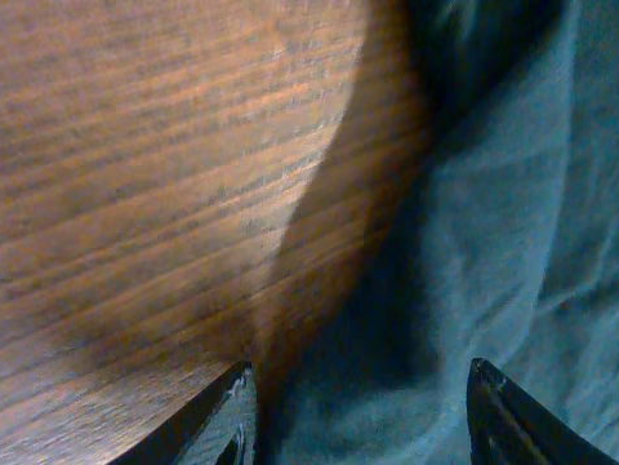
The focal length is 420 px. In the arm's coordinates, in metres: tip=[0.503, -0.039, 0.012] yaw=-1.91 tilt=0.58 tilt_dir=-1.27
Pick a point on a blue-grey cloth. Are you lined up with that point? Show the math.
Blue-grey cloth: pixel (574, 265)
Going straight down, the gripper lands at: (326, 349)
Gap right in the image ≈ 0.104 m
Gap up in the image ≈ 0.014 m
Image right, in the arm's axes = (cos(yaw), sin(yaw)) = (cos(-1.91), sin(-1.91)) = (-0.333, -0.943)
Image up, in the arm's axes = (-sin(yaw), cos(yaw)) = (0.943, -0.333)
Move = gap right · image right + gap up · image up = 0.104 · (-0.333, -0.943) + 0.014 · (0.943, -0.333) = (-0.021, -0.103) m
Goal = tip + move = (0.503, -0.039) + (-0.021, -0.103) = (0.482, -0.142) m
Distance to move = √((-0.021)² + (-0.103)²) = 0.105 m
Lined up (within 0.02 m)? 0.105 ≥ 0.02, so no
